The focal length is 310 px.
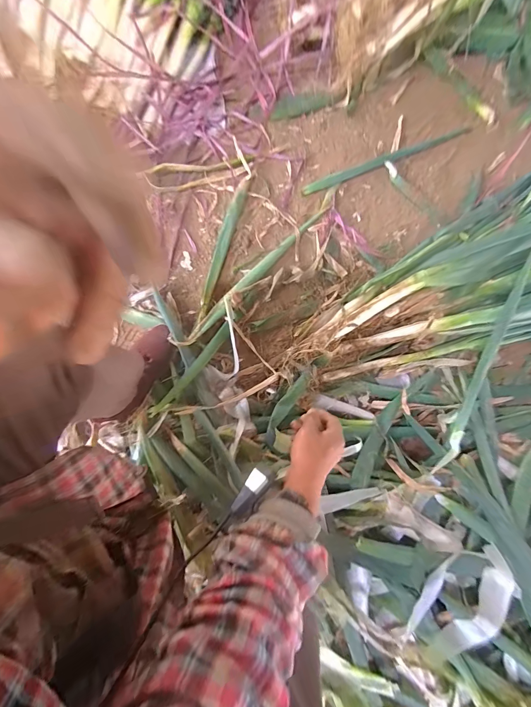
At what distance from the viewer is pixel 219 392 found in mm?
665

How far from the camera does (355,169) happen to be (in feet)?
2.593

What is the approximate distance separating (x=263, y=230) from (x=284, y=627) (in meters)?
0.726

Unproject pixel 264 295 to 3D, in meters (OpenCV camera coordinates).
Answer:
(-0.003, -0.137, 0.728)

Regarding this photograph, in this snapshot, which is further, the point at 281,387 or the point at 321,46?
the point at 321,46

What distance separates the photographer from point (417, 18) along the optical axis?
0.720m

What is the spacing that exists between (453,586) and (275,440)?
1.357 feet

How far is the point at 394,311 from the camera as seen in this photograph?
27.07 inches

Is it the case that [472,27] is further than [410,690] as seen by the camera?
Yes

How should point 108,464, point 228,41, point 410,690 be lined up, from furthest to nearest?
point 228,41 → point 410,690 → point 108,464

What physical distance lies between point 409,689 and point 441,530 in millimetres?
277

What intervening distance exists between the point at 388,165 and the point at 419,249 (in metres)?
0.266

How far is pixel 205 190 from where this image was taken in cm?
76.7

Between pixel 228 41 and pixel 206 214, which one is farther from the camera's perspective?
pixel 228 41

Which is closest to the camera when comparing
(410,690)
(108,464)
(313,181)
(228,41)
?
(108,464)

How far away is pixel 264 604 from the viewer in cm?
26.1

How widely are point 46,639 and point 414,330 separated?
0.721m

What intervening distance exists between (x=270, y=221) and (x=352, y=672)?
3.026 ft

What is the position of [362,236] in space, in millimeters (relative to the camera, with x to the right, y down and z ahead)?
(244, -292, 770)

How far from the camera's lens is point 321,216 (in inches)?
29.91

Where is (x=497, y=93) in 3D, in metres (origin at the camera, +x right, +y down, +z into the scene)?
(0.644, -0.724, 0.856)

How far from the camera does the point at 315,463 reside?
394 mm

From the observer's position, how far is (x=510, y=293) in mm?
681
